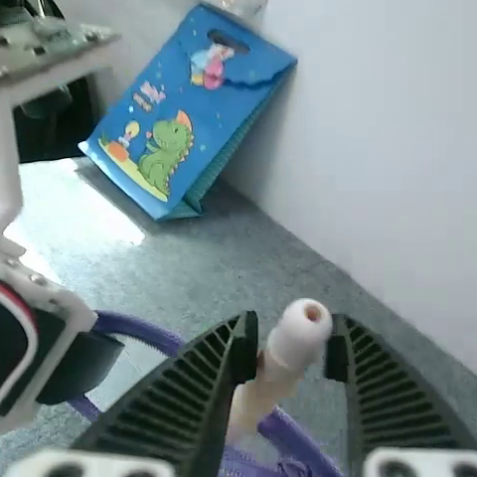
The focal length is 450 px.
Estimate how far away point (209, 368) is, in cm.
10.1
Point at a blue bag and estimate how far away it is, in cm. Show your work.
Position in the image: (176, 126)
Opposite edges: (127, 194), (258, 37)
Size in the image = sqrt((258 - 127)^2 + (194 - 37)^2) = 204 px
Physical size ≈ 25.0 cm
Depth = focal length * physical size / size in the image = 450 * 25.0 / 204 = 55.1 cm
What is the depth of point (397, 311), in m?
0.539
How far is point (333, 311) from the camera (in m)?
0.513
